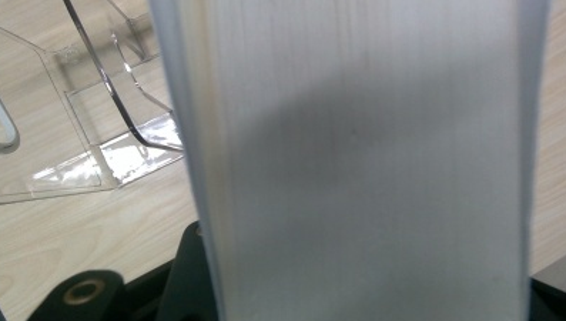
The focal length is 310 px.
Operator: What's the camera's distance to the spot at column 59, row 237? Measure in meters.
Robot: about 0.286 meters
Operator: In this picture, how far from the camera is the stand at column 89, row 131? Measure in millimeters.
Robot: about 289 millimeters
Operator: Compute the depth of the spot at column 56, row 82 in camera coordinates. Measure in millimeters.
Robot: about 287 millimeters
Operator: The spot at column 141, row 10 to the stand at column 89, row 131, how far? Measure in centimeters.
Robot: about 12.6 centimeters
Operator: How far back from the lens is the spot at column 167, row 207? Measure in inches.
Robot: about 11.6 inches
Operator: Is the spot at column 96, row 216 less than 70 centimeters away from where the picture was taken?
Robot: yes
